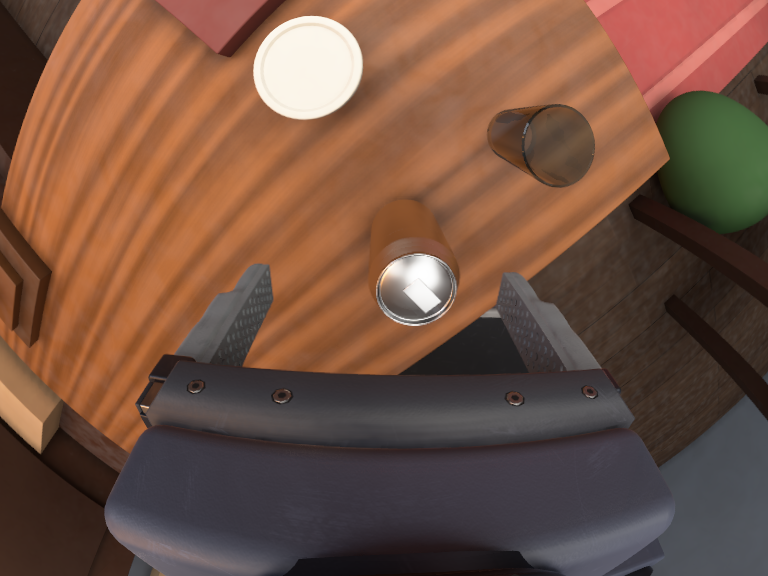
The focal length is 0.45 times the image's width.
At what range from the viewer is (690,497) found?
4.607 feet

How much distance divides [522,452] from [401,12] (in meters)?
0.329

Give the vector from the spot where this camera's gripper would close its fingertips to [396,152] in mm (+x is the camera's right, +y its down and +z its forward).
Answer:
(10, -123, 139)

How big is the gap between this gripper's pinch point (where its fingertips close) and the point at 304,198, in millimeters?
196

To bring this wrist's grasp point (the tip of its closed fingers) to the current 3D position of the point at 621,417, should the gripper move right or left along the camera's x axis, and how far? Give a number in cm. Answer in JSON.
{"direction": "right", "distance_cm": 5.3}

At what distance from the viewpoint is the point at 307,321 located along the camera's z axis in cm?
38.9

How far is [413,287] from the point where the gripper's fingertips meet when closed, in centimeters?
6.3

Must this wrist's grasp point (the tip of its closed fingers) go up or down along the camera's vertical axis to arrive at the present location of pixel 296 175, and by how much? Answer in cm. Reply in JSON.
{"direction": "up", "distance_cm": 10.6}

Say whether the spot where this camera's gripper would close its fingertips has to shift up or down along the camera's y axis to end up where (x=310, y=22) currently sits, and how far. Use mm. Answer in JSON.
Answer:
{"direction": "up", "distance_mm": 163}

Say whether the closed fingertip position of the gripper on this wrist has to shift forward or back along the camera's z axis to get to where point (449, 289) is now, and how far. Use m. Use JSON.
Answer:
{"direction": "forward", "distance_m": 0.063}

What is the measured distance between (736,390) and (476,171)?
2.709m

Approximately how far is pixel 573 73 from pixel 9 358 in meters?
1.078

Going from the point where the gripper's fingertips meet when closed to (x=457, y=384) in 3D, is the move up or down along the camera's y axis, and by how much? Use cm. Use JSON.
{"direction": "down", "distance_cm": 2.3}

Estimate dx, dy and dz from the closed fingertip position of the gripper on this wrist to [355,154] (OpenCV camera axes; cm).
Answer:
(-2.8, -12.2, 14.0)

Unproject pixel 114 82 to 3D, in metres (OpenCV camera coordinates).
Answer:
(-0.289, -0.220, 0.247)

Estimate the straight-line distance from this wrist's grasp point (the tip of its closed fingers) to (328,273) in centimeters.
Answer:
20.6

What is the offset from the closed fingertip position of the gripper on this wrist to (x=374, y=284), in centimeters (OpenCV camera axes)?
(-0.8, -0.1, 6.5)

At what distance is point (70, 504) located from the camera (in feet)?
1.614

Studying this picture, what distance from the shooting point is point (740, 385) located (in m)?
0.659

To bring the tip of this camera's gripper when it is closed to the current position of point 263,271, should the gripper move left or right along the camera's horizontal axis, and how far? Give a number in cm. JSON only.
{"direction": "left", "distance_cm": 5.5}
